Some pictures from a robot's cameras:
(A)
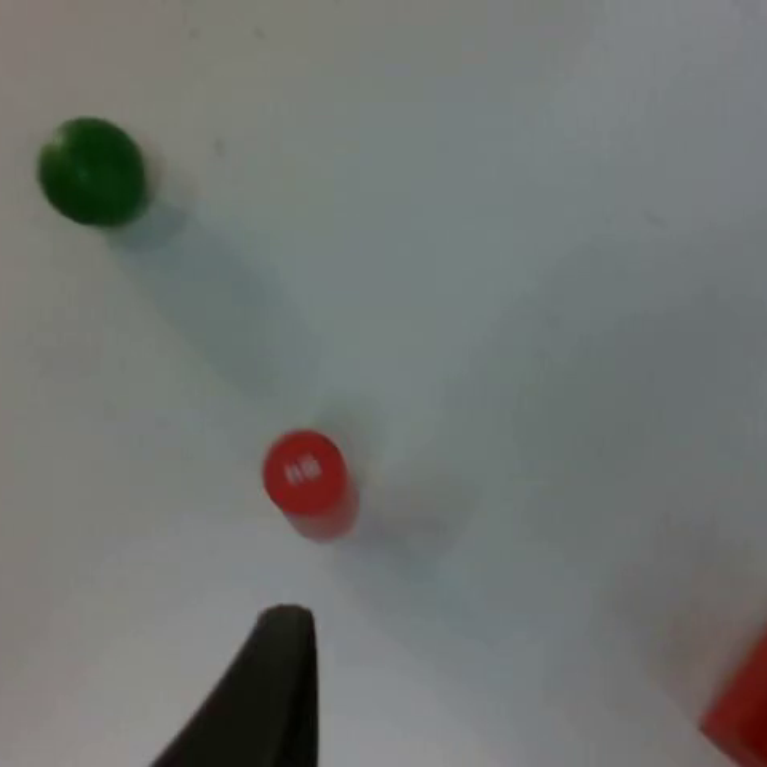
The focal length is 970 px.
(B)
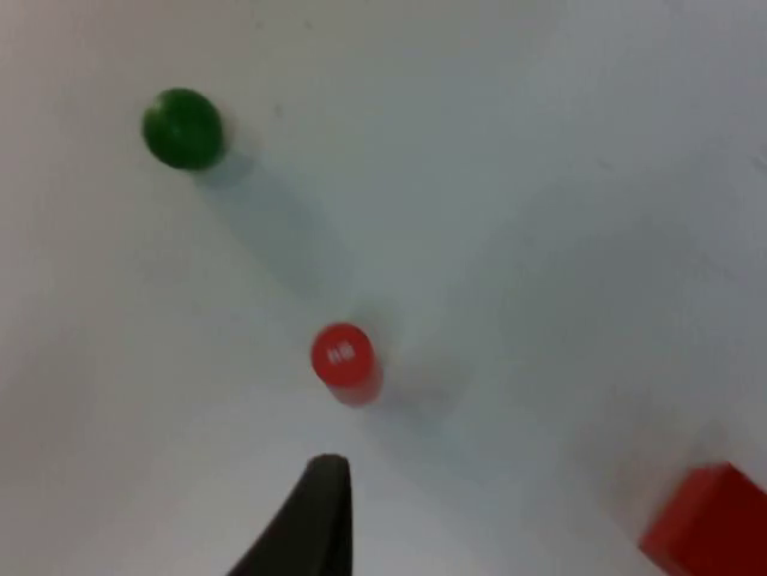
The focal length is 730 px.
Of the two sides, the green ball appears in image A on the left.
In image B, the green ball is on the left.
